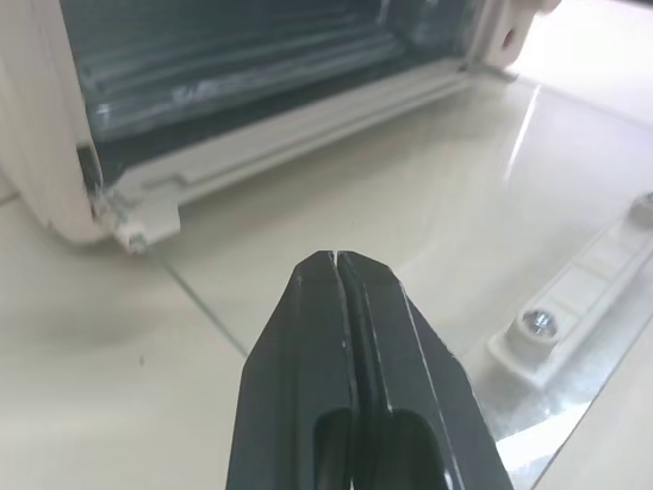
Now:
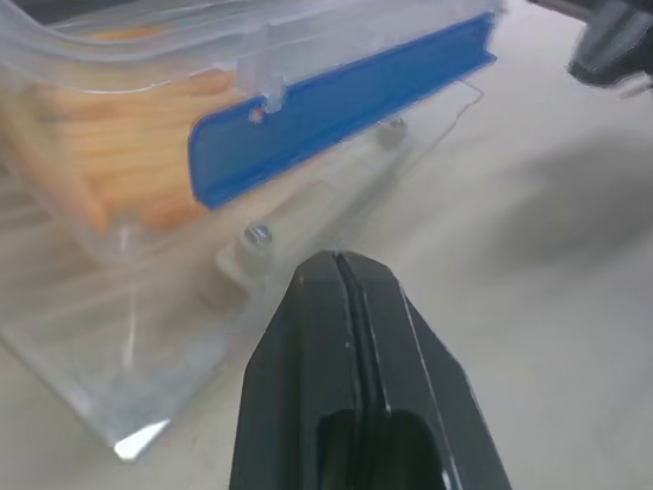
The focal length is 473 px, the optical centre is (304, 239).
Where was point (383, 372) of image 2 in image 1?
on the gripper
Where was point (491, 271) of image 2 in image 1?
out of view
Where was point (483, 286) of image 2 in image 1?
out of view
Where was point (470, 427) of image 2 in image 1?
on the gripper
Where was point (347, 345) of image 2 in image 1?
on the gripper
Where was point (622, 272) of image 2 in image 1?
out of view
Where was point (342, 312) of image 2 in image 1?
on the gripper
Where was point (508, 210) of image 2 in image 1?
out of view
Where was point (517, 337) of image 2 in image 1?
out of view
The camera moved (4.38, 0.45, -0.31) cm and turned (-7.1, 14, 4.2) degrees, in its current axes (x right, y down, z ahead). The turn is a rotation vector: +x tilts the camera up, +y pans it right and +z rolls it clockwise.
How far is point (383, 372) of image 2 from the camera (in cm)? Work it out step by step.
Same point in image 1: it moves with the camera, so can't triangulate
Depth by eye ≈ 6.2 cm
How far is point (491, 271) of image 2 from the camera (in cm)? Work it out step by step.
Same point in image 1: out of view, so can't triangulate
Depth by eye ≈ 18.8 cm
